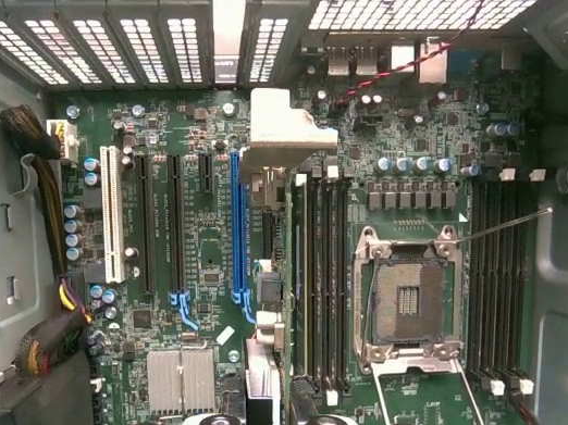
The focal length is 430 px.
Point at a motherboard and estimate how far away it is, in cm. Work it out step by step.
Pixel: (336, 263)
Opposite edges: (66, 230), (525, 259)
Span in pixels = √((525 - 66)² + (259 - 230)²) = 460 px
Real span ≈ 31.1 cm
Distance = focal length × real span / span in pixels = 430 × 31.1 / 460 = 29.1 cm
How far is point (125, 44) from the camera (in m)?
0.205
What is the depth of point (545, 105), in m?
0.285
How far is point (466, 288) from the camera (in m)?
0.297
